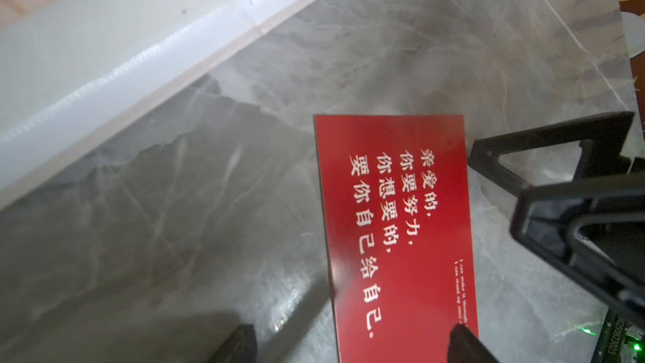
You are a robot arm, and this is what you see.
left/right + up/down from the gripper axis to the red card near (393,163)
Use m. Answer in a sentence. Aligning the claw with the red card near (393,163) in the gripper's frame takes 0.021 meters to the right and 0.032 meters up.
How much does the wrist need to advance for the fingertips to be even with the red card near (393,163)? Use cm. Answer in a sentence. The forward offset of the red card near (393,163) from the gripper's fingertips along the tool axis is 6.4 centimeters.
